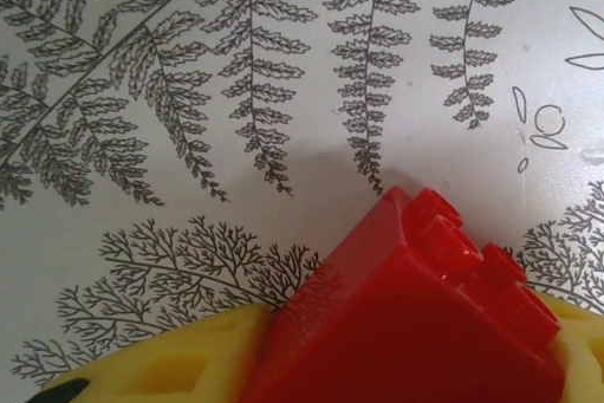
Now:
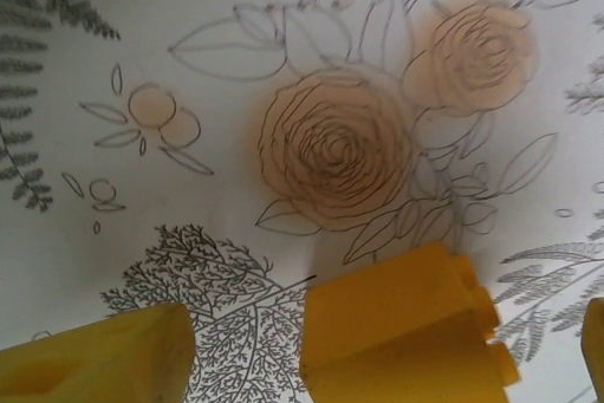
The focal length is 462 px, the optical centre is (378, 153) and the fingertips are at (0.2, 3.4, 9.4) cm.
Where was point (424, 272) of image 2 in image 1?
out of view
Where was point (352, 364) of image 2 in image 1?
out of view
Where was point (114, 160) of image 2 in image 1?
[578, 85]
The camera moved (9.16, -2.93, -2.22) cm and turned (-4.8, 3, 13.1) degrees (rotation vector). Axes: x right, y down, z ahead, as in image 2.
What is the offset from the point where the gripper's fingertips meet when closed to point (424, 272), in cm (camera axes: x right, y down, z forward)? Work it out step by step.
In image 1: out of view, so can't triangulate
Depth by eye ~ 11.2 cm
Right of the camera = (x - centre x) * depth / focal length = (424 - 378) * 11.2 / 462 = 1.1 cm
Down from the camera = (y - centre y) * depth / focal length = (272 - 153) * 11.2 / 462 = 2.9 cm
Offset = (right, down, depth) - fingertips = (1.1, 2.9, 11.2) - (0.2, 3.4, 9.4) = (0.9, -0.5, 1.8) cm
Is that point where the fingertips would close? no
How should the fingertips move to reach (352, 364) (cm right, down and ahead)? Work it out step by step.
In image 1: out of view, so can't triangulate
Depth by eye ~ 9.5 cm
Right of the camera = (x - centre x) * depth / focal length = (352 - 378) * 9.5 / 462 = -0.5 cm
Down from the camera = (y - centre y) * depth / focal length = (364 - 153) * 9.5 / 462 = 4.3 cm
Offset = (right, down, depth) - fingertips = (-0.5, 4.3, 9.5) - (0.2, 3.4, 9.4) = (-0.7, 0.9, 0.1) cm
Is that point where the fingertips would close? yes
